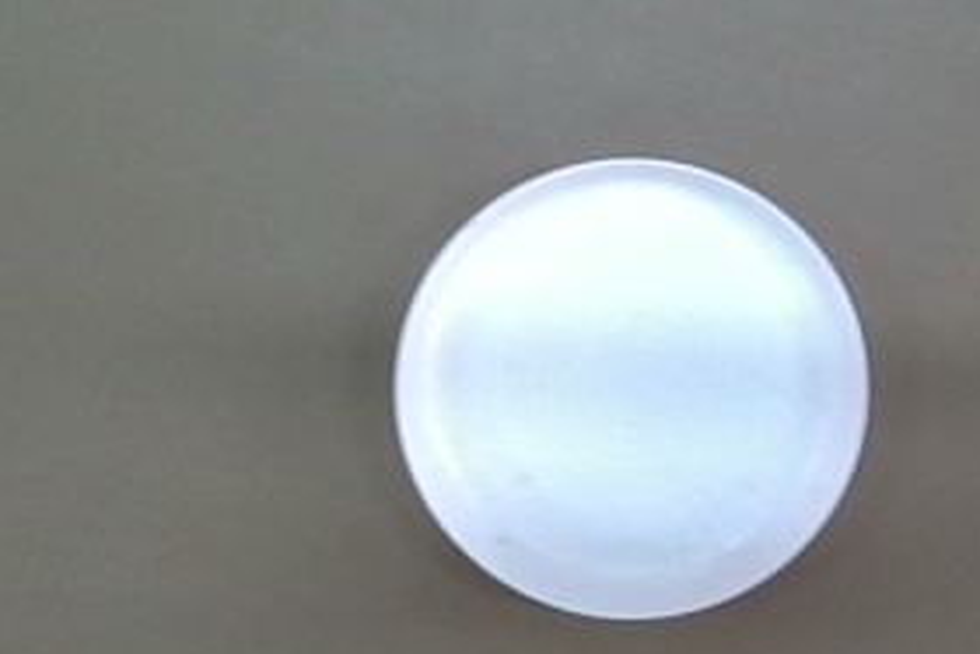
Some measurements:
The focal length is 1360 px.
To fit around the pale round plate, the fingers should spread 18.7cm.
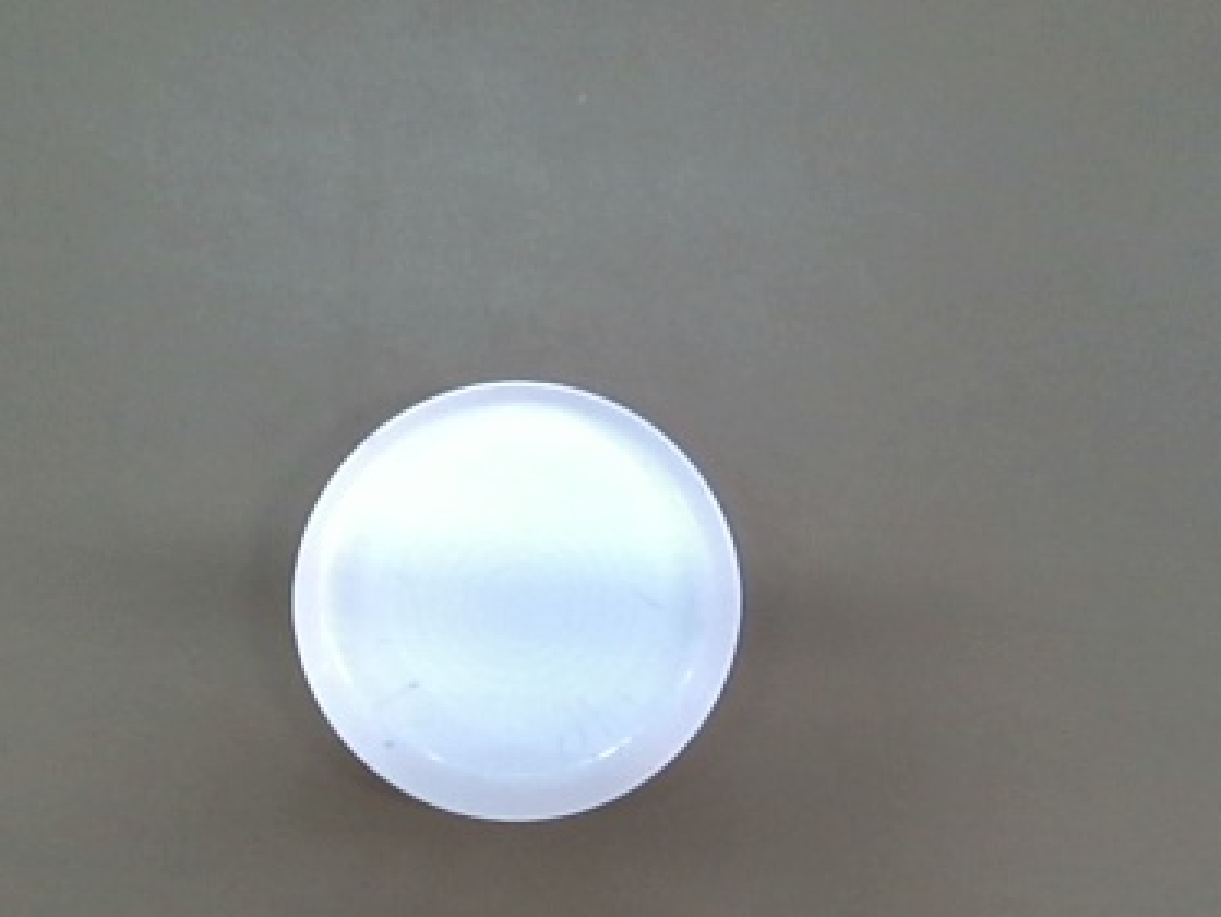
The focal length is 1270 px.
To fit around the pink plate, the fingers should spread 18.5cm.
